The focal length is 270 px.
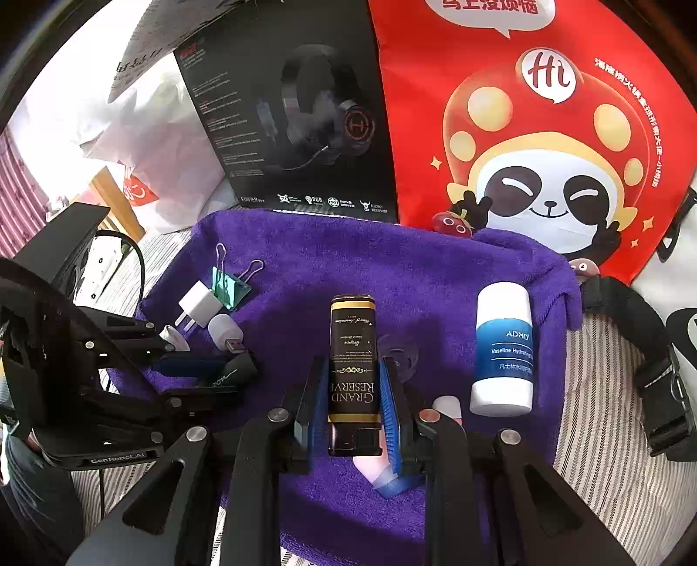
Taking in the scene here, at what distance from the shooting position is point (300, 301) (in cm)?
20.4

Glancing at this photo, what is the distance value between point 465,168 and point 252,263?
19.9 cm

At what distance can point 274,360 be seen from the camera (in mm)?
179

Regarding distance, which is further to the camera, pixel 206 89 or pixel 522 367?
pixel 206 89

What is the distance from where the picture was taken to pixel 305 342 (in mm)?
183

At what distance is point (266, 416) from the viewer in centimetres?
7.5

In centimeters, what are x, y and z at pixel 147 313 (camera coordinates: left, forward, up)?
(19.4, 19.6, -1.7)

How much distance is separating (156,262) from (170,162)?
14.8 centimetres

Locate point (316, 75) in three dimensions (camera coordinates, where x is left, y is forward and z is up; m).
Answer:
(0.027, 0.145, 0.161)

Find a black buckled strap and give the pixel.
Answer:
(654, 370)

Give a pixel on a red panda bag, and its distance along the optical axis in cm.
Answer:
(545, 131), 10.2 cm

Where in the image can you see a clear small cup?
[399, 348]

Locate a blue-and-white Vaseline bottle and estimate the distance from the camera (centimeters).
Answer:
[503, 348], 12.1 centimeters

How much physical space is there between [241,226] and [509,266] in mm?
237

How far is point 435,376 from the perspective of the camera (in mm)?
154

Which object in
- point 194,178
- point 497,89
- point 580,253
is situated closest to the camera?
point 497,89

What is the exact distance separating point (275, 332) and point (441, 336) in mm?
119

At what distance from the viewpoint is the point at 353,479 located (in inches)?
4.95

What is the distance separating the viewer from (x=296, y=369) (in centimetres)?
17.3

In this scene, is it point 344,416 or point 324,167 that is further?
point 324,167

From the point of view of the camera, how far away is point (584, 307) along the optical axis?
14.6cm

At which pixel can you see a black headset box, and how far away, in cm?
(296, 131), 19.5 cm
